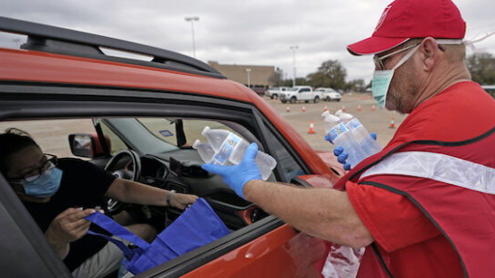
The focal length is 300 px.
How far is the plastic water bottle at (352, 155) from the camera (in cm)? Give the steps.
Edges: (337, 111), (351, 168)
Physical span ≈ 32.4 cm
Span in the image = √((351 − 337)² + (168 − 111)²) = 59 px
Distance from the camera = focal length × physical span ÷ span in the image = 300 × 32.4 ÷ 59 = 164.7 cm
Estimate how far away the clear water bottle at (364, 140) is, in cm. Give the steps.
Edges: (353, 117), (374, 154)
Physical span ≈ 23.2 cm
Span in the image = √((374 − 353)² + (154 − 117)²) = 43 px
Distance from the camera = focal length × physical span ÷ span in the image = 300 × 23.2 ÷ 43 = 161.9 cm
